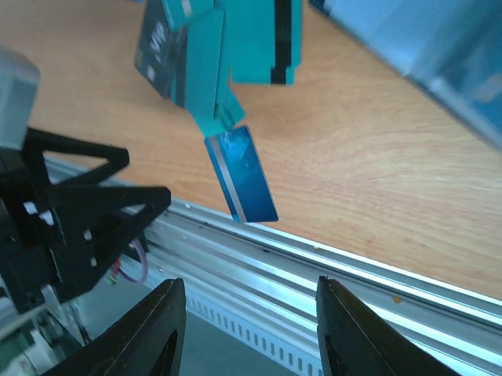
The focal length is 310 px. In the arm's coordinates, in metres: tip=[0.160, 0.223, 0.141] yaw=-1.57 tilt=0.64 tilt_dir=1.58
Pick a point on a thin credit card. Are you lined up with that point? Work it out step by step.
Thin credit card: at (230, 149)
Where the gripper would land if lowered vertically: (382, 163)
Error right in the picture ≈ -0.122 m
Error up in the picture ≈ -0.017 m (as if seen from straight overhead; perspective puts the point's pixel above the landing spot)
Picture right, in the arm's axes = (cos(yaw), sin(yaw)) = (cos(-1.57), sin(-1.57)) = (0.001, -1.000)
Picture up, in the arm's axes = (-sin(yaw), cos(yaw)) = (1.000, 0.001)
Move = error right * picture right + error up * picture up = -0.122 * (0.001, -1.000) + (-0.017) * (1.000, 0.001) = (-0.017, 0.122) m
Goal = tip + move = (0.160, 0.223) + (-0.017, 0.122) = (0.143, 0.345) m
Length of the move = sqrt((-0.017)^2 + 0.122^2) = 0.123 m
Lined up (within 0.02 m)? 0.123 >= 0.02, so no
